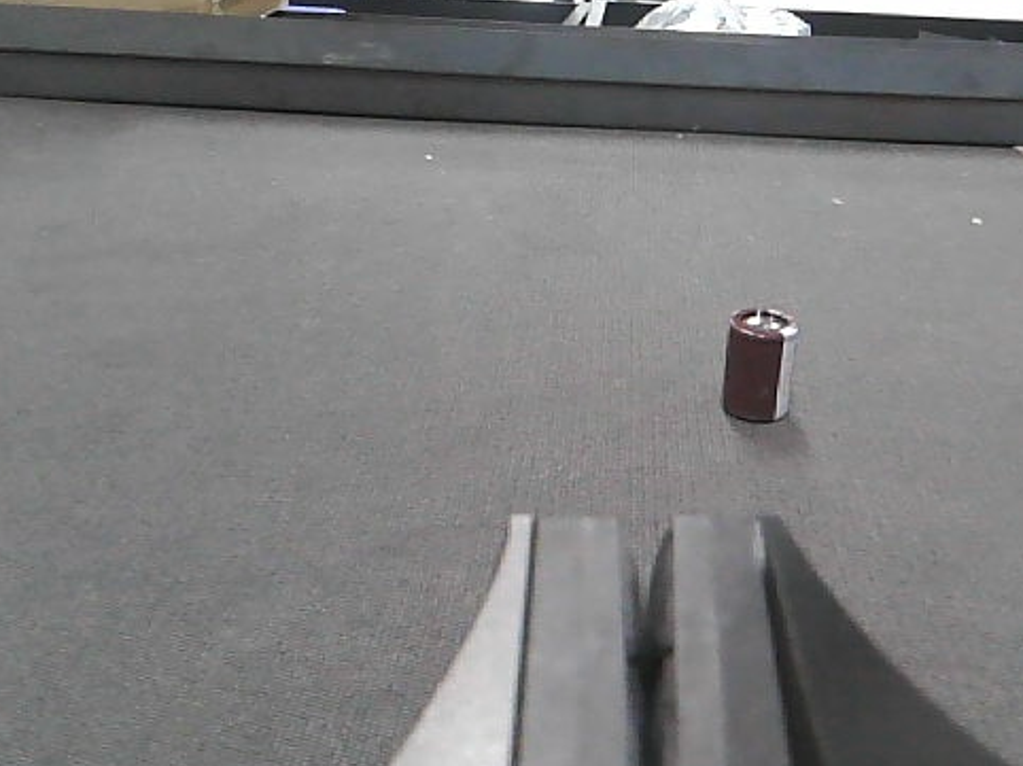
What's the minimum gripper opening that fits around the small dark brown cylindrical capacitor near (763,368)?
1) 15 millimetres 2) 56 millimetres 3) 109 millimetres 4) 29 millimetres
4
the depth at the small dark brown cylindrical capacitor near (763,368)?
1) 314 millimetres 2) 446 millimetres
2
